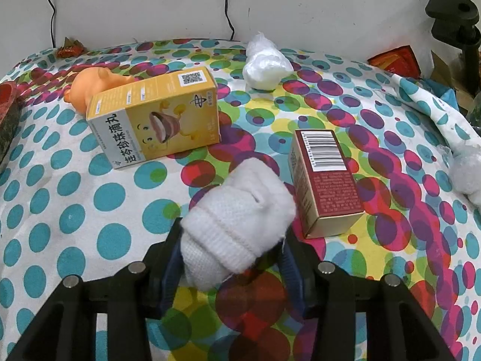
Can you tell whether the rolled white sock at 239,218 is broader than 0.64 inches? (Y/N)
Y

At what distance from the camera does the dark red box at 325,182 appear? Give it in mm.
112 millimetres

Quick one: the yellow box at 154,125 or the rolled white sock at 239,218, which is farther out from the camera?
the yellow box

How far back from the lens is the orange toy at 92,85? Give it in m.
0.163 metres

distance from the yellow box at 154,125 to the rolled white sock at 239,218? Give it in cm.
8.8 centimetres

